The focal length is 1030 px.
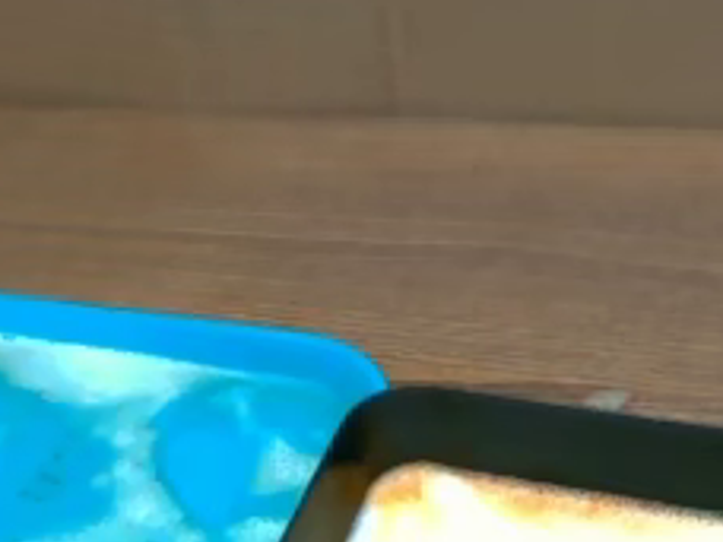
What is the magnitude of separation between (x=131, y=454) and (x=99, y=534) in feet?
0.13

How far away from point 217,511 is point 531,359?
0.14m

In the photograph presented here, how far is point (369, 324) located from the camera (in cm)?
45.5

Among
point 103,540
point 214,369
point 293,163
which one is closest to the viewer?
point 103,540

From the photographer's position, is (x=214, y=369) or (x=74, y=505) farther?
(x=214, y=369)

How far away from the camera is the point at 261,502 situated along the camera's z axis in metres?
0.36

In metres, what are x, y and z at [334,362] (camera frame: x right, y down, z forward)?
(-0.011, 0.036, 0.407)

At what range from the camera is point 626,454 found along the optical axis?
329 mm

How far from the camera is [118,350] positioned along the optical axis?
0.44m

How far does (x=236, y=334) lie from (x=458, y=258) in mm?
126

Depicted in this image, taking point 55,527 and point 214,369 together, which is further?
point 214,369

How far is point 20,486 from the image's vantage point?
1.222 ft

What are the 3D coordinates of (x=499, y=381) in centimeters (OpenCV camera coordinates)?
(5.5, 4.4, 41.2)

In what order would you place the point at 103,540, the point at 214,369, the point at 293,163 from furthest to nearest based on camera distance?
1. the point at 293,163
2. the point at 214,369
3. the point at 103,540

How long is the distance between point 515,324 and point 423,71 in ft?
0.79

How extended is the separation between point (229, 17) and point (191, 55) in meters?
0.04

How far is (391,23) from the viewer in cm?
62.4

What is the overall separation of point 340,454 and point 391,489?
0.03 metres

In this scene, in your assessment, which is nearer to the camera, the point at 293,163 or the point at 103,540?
the point at 103,540

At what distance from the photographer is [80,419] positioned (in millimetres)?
404

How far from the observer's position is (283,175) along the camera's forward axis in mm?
592

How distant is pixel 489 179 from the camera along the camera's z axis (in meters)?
0.57

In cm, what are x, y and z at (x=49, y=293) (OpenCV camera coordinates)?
(-15.1, 1.1, 49.7)
